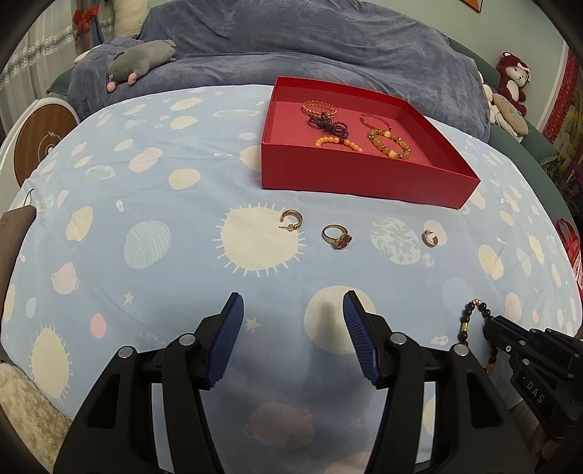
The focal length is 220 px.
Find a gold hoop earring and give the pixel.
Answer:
(292,220)

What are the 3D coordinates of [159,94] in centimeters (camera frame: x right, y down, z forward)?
(-31.8, -34.1, 38.5)

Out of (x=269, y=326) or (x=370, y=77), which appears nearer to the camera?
(x=269, y=326)

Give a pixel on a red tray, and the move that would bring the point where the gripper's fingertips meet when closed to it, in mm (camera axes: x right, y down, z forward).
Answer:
(364, 182), offset (68, -85, 66)

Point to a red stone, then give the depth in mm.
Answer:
[337, 236], 180 mm

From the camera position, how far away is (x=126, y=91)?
0.635 metres

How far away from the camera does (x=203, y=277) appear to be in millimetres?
147

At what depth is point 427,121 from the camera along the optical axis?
0.889 ft

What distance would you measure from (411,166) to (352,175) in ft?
0.188

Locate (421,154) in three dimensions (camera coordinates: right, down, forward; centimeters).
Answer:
(20.0, -12.7, 28.8)

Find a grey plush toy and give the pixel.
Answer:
(140, 64)

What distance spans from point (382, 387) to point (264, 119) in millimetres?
332

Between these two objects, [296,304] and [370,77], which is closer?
[296,304]

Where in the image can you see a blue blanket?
(292, 40)

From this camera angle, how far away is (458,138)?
0.389 m

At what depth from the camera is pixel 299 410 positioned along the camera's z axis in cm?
10.2

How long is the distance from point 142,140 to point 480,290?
0.455 metres

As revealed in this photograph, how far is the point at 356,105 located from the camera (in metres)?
0.342

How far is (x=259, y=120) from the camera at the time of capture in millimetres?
292

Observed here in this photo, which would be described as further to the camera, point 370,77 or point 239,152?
point 370,77

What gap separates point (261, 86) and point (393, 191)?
383 mm

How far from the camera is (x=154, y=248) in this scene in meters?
0.155
